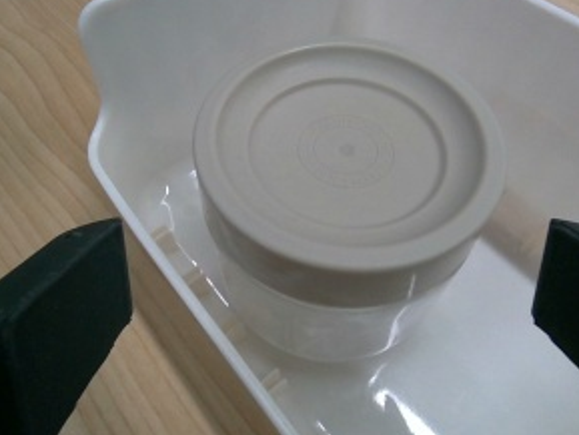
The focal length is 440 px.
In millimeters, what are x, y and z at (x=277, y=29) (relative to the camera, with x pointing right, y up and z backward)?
(-5, 84, -192)

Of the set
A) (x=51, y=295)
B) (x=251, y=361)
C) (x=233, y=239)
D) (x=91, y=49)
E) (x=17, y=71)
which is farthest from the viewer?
(x=17, y=71)

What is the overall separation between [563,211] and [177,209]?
16.3 cm

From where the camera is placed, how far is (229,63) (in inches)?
7.49

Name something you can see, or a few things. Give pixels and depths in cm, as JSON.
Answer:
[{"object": "white bin", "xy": [571, 101], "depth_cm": 14.6}, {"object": "beige lid", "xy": [349, 183], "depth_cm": 10.9}]

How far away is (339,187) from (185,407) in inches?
4.15

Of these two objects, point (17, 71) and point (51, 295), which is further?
point (17, 71)

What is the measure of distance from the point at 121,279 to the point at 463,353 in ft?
0.445

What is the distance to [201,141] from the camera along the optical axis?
0.108 meters

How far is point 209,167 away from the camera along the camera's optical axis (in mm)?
104

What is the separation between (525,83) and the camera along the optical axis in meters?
0.156

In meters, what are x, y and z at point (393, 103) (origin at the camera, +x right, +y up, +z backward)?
(0.030, 0.033, -0.124)

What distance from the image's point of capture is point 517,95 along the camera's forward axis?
16.0cm

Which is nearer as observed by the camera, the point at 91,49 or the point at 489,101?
the point at 91,49

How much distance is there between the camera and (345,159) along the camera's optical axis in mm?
114

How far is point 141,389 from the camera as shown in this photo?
6.42 inches

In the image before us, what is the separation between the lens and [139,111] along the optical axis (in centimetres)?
17.5

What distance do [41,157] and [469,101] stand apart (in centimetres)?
20.8
